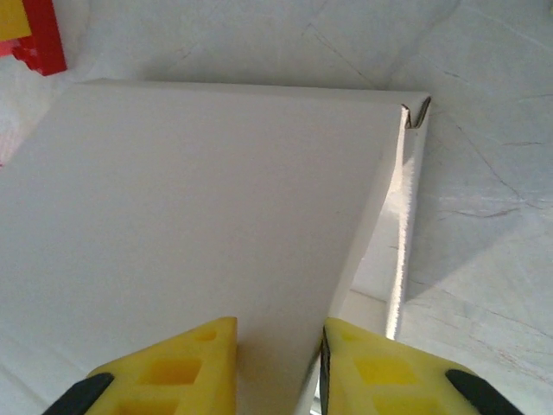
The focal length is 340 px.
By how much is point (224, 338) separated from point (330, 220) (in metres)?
0.045

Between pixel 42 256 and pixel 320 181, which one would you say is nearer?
pixel 320 181

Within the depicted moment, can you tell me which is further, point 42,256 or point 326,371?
point 42,256

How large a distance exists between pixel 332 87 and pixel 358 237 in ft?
0.273

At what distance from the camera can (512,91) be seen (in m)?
0.115

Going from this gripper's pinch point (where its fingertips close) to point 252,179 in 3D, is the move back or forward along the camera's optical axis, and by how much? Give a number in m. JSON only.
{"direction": "forward", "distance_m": 0.025}

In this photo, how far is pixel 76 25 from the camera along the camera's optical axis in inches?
9.12

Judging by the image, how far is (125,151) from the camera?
150 millimetres

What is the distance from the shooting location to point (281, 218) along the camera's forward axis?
107mm

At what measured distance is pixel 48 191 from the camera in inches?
6.21

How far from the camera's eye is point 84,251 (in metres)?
0.132

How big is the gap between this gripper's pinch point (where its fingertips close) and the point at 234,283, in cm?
2.1

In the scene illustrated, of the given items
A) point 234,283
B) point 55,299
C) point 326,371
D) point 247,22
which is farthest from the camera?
point 247,22

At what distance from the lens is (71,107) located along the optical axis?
0.184 m

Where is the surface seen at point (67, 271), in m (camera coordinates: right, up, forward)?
(-0.080, -0.024, 0.131)

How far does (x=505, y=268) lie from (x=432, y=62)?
9.7 centimetres

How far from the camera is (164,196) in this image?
130mm

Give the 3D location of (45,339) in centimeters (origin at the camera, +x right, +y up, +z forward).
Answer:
(-8.2, -4.7, 12.1)

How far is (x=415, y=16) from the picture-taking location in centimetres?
11.9

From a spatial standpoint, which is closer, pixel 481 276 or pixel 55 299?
pixel 55 299

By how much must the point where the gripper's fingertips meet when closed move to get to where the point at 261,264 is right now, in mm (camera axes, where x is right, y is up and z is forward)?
(-5, 18, 9)

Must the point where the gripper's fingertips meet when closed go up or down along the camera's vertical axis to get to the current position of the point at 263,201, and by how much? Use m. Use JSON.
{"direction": "up", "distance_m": 0.037}

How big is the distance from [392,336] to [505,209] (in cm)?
11.3

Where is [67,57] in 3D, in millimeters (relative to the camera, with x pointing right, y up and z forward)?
(-158, 117, 259)

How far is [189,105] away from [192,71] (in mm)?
57

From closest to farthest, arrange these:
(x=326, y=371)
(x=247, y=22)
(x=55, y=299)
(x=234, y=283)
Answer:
1. (x=326, y=371)
2. (x=234, y=283)
3. (x=55, y=299)
4. (x=247, y=22)
